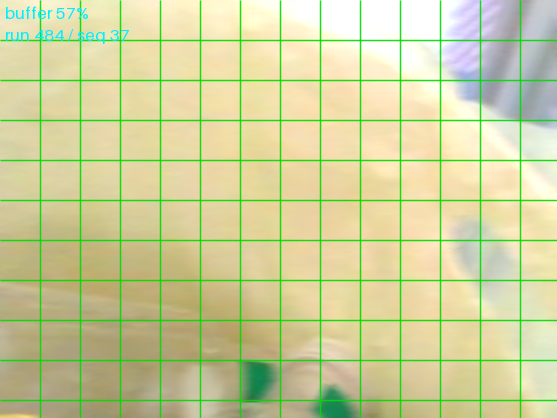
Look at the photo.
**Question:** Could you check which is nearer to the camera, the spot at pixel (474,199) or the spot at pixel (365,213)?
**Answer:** The spot at pixel (474,199)

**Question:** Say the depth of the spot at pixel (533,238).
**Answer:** About 6.6 inches

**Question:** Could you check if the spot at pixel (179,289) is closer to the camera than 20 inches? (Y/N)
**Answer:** Y

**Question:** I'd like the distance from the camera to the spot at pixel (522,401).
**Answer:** About 7.4 inches

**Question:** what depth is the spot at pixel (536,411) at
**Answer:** About 7.2 inches

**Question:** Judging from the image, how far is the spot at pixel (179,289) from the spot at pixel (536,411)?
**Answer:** About 6.4 inches

